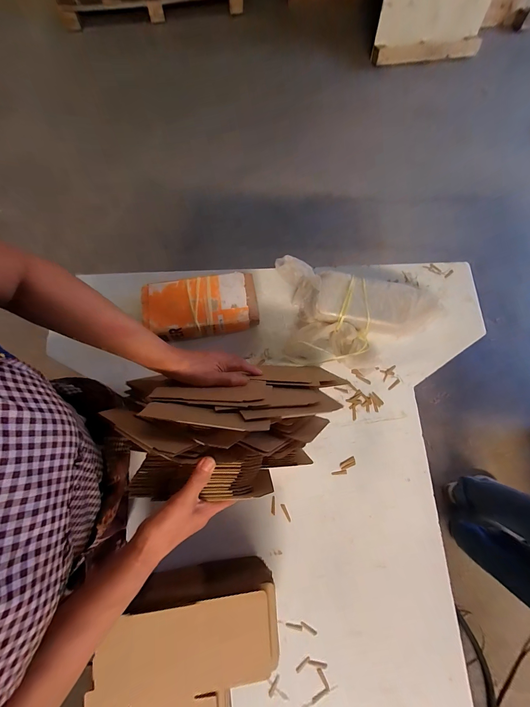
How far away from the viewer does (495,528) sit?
1.107 metres

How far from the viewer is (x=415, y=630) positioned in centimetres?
51.6

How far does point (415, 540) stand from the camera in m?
0.551

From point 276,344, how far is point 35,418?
47.4 cm

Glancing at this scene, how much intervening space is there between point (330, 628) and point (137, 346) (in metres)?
0.611

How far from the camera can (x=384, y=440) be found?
0.599m

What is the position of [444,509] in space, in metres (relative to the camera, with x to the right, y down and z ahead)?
(0.831, 0.723, 1.307)

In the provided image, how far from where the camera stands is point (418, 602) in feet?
1.735

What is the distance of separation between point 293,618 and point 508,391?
1.526 metres

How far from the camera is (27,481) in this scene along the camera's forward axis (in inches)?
7.98

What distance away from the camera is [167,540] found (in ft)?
1.087

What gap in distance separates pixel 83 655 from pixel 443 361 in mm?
744

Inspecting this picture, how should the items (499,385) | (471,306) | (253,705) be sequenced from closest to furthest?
(253,705), (471,306), (499,385)

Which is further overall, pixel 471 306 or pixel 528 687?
pixel 528 687

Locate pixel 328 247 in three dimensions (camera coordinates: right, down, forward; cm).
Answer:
(34.6, -57.9, 154.2)

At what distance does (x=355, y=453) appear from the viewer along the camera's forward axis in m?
0.592

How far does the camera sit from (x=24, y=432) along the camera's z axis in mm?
207

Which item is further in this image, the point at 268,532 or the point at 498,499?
the point at 498,499

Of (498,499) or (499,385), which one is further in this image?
(499,385)

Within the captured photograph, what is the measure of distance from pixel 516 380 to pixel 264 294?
154.0 cm

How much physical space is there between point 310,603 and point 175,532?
374 mm

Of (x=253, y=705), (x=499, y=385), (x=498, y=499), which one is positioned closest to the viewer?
(x=253, y=705)

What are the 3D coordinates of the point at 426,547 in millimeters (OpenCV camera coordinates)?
(315, 377, 548)
